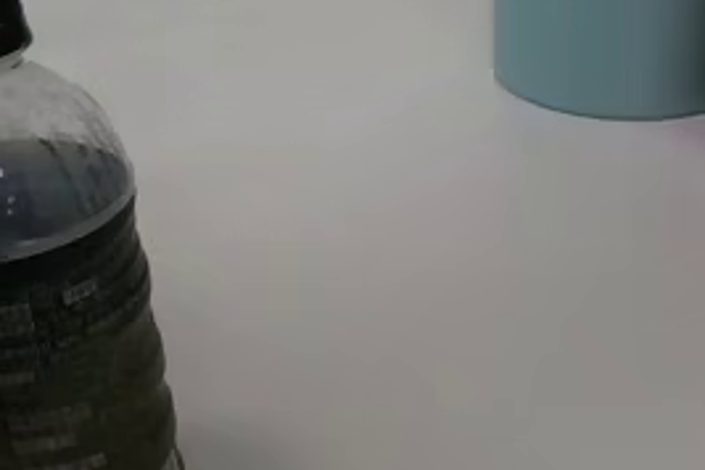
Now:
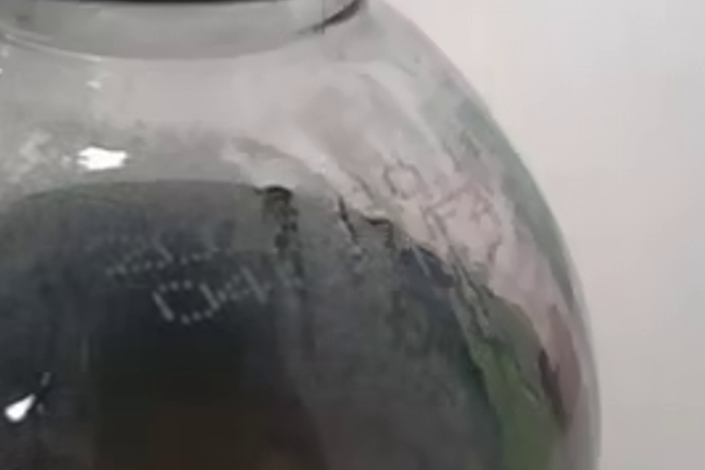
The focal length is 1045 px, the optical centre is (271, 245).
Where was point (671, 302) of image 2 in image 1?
[379, 215]
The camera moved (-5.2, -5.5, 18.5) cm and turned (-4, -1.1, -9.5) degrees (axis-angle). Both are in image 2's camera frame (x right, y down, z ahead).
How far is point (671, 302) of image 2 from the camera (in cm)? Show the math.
Same point in image 1: (379, 215)
Lens distortion: small
Without the rotation = (379, 215) rotated by (4, 1.1, 9.5) degrees = (409, 162)
Parallax in x = 409 − 671 = -262 px
Pixels from centre = 409 − 271 = 138 px
Depth = (focal length × move right − pixels from centre × move ahead) ÷ parallax = (1045 × (-5.2) − 138 × 18.5) ÷ (-262) = (-5434 − 2553) ÷ (-262) = -7987 ÷ (-262) = 30.5 cm
